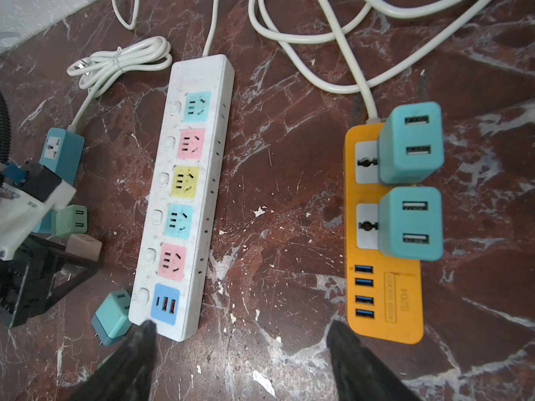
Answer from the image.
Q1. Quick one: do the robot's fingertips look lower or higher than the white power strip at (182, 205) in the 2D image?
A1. In the 2D image, the robot's fingertips appear lower than the white power strip at (182, 205).

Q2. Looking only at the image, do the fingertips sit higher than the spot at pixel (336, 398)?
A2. Yes.

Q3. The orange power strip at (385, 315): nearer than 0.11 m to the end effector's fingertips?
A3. No

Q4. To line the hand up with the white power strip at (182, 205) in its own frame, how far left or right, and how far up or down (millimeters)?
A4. You'd move 61 mm to the left and 30 mm down.

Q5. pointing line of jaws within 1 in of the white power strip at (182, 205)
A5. No

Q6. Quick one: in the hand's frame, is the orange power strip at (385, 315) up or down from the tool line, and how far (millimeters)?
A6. Move the gripper 60 mm down.

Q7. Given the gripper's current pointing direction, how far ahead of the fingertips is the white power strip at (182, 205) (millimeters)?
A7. Approximately 164 mm.

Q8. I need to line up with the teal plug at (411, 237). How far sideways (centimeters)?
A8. Just about 10.4 cm to the right.

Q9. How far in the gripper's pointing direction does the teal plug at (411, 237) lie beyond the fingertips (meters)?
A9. About 0.048 m along the axis.

